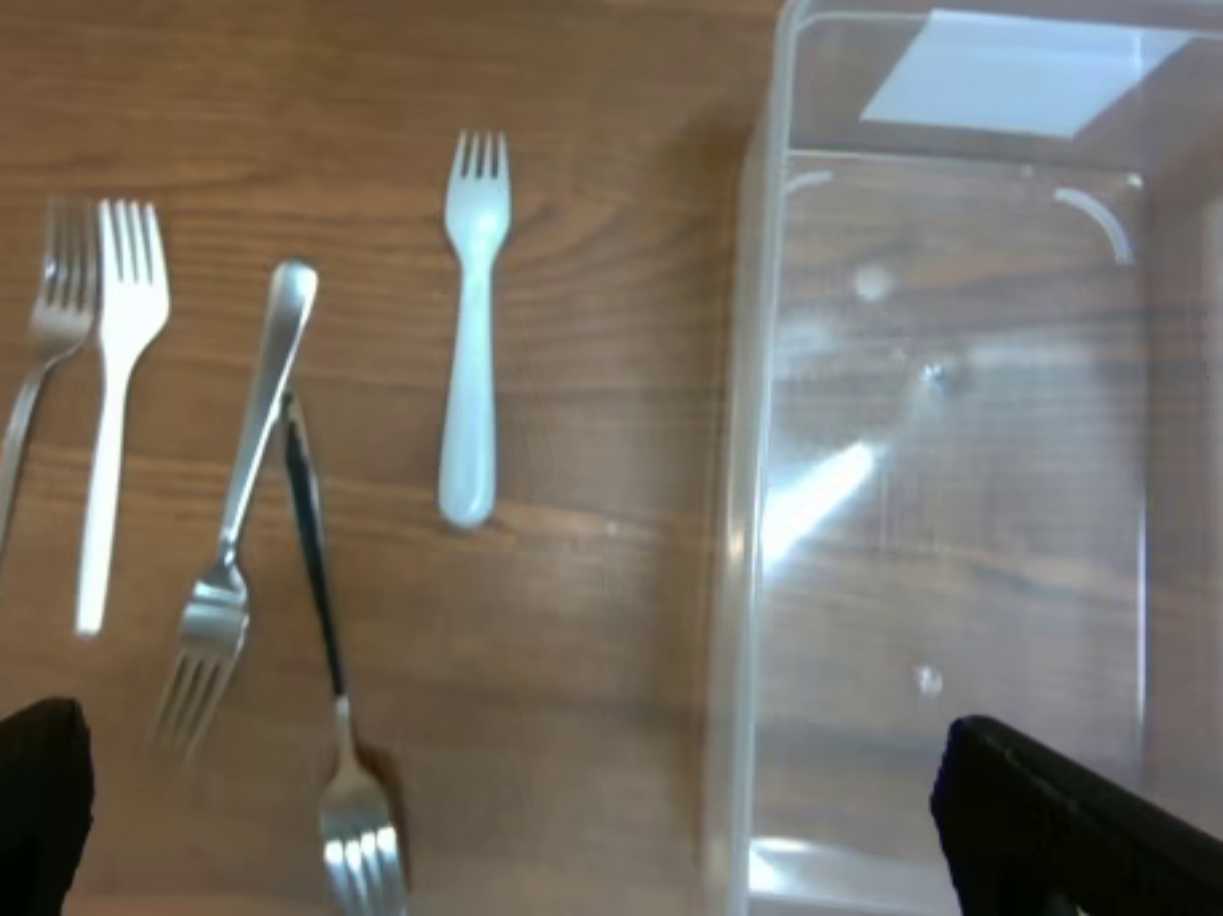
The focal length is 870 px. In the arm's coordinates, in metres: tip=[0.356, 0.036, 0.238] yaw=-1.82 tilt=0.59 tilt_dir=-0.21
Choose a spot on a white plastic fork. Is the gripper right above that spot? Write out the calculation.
White plastic fork: pixel (477, 191)
Where the gripper would land: (528, 607)
Gap right in the picture ≈ -0.023 m
Gap up in the picture ≈ 0.163 m
Picture right, in the arm's axes = (cos(yaw), sin(yaw)) = (cos(-1.82), sin(-1.82)) = (-0.247, -0.969)
Picture up, in the arm's axes = (-sin(yaw), cos(yaw)) = (0.969, -0.247)
Move = gap right · picture right + gap up · picture up = -0.023 · (-0.247, -0.969) + 0.163 · (0.969, -0.247) = (0.164, -0.018) m
Target = tip + move = (0.356, 0.036) + (0.164, -0.018) = (0.520, 0.018) m
Length of the move = √(0.164² + (-0.018)²) = 0.165 m
Lined up (within 0.02 m)? 0.165 ≥ 0.02, so no
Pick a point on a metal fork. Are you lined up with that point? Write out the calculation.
Metal fork: pixel (215, 612)
Where the gripper would land: (528, 607)
Gap right in the picture ≈ -0.121 m
Gap up in the picture ≈ -0.004 m
Picture right, in the arm's axes = (cos(yaw), sin(yaw)) = (cos(-1.82), sin(-1.82)) = (-0.247, -0.969)
Picture up, in the arm's axes = (-sin(yaw), cos(yaw)) = (0.969, -0.247)
Move = gap right · picture right + gap up · picture up = -0.121 · (-0.247, -0.969) + (-0.004) · (0.969, -0.247) = (0.026, 0.118) m
Target = tip + move = (0.356, 0.036) + (0.026, 0.118) = (0.382, 0.154) m
Length of the move = √(0.026² + 0.118²) = 0.121 m
Lined up (within 0.02 m)? 0.121 ≥ 0.02, so no
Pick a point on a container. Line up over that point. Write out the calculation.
Container: pixel (1042, 539)
Where the gripper would land: (528, 607)
Gap right in the picture ≈ 0.197 m
Gap up in the picture ≈ 0.028 m
Picture right, in the arm's axes = (cos(yaw), sin(yaw)) = (cos(-1.82), sin(-1.82)) = (-0.247, -0.969)
Picture up, in the arm's axes = (-sin(yaw), cos(yaw)) = (0.969, -0.247)
Move = gap right · picture right + gap up · picture up = 0.197 · (-0.247, -0.969) + 0.028 · (0.969, -0.247) = (-0.022, -0.198) m
Target = tip + move = (0.356, 0.036) + (-0.022, -0.198) = (0.334, -0.162) m
Length of the move = √((-0.022)² + (-0.198)²) = 0.199 m
Lined up before moving (within 0.02 m)? 0.199 ≥ 0.02, so no
